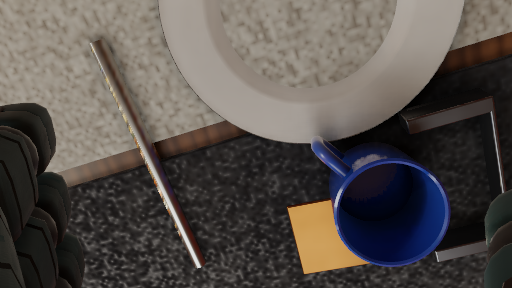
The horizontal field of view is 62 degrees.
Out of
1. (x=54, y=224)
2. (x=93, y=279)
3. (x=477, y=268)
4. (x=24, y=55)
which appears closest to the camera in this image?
(x=54, y=224)

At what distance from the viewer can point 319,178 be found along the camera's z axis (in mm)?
430

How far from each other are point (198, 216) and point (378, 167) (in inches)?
7.65

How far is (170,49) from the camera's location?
1.255 ft

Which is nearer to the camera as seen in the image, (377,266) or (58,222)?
(58,222)

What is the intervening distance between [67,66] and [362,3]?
0.278 meters

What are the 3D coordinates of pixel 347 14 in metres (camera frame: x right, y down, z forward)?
(0.080, -0.113, 0.371)

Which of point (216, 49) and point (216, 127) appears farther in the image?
point (216, 127)

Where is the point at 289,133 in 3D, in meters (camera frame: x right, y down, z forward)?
(0.032, -0.010, 0.408)

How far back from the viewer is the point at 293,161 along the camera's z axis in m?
0.425

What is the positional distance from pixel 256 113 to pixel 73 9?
0.190 metres

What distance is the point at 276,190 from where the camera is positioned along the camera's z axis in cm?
43.8

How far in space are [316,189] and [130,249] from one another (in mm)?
219

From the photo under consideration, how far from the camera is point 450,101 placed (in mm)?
379

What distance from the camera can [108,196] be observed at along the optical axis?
0.451 meters

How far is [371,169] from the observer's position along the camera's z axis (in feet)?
1.380

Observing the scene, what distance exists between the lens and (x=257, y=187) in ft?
1.437

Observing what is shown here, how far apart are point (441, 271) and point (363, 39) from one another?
0.891 ft

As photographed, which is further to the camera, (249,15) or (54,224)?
(249,15)

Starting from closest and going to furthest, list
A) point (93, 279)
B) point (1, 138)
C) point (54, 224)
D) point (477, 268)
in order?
point (1, 138), point (54, 224), point (477, 268), point (93, 279)

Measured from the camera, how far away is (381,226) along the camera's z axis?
1.359 feet

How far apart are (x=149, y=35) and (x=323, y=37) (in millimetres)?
158

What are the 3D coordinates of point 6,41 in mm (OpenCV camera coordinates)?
(-233, -96, 396)
